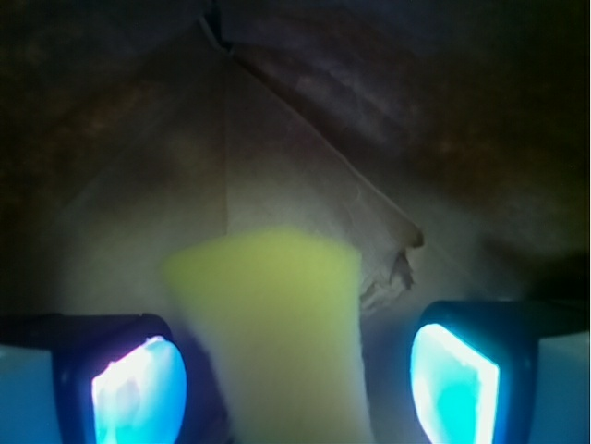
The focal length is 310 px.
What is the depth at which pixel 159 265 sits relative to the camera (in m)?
0.092

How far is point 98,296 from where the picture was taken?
0.091 m

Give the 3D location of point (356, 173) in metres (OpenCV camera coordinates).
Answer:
(0.024, -0.017, 0.097)

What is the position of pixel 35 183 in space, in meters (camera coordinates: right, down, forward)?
(-0.075, -0.013, 0.088)

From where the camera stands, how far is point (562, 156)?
0.077 m

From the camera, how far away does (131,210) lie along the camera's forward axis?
0.093 meters

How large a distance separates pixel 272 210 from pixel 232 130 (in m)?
0.029

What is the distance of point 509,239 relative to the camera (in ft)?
0.297

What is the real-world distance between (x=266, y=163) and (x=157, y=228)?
0.129ft

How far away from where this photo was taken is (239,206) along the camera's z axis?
9.4 centimetres

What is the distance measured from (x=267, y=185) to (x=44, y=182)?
6.9cm

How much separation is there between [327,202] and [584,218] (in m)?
0.076

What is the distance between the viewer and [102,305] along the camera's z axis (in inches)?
3.57

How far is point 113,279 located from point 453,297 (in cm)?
10.7

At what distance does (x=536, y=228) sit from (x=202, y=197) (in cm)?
10.2

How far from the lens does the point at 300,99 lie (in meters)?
0.097

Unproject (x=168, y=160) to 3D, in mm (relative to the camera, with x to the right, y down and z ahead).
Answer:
(-35, -21, 95)

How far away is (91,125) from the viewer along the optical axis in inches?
3.40
